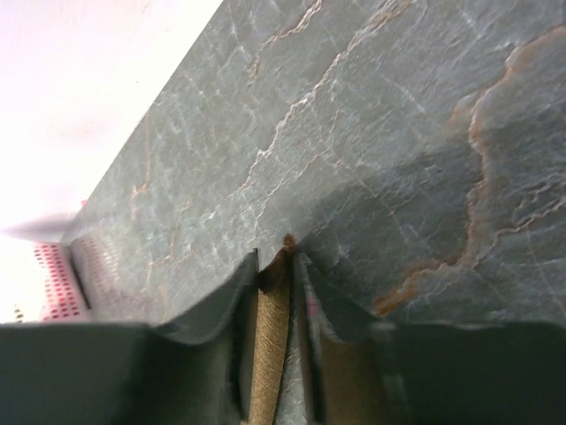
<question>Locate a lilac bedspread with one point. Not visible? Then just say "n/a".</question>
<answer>n/a</answer>
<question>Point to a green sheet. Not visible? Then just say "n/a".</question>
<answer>n/a</answer>
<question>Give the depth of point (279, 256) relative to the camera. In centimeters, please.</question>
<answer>15.8</answer>
